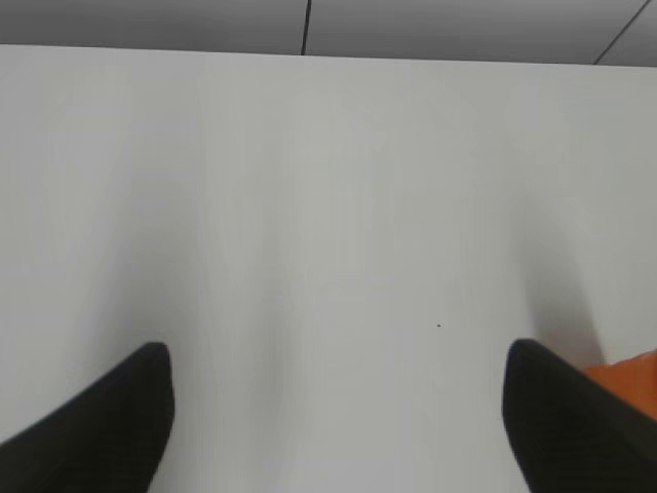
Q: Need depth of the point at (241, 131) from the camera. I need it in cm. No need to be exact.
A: 48 centimetres
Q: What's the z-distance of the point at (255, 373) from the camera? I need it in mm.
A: 386 millimetres
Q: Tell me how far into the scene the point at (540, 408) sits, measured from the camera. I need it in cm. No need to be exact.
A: 10 centimetres
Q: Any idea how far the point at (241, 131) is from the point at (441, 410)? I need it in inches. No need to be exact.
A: 12 inches
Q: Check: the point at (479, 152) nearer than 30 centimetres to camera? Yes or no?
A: No
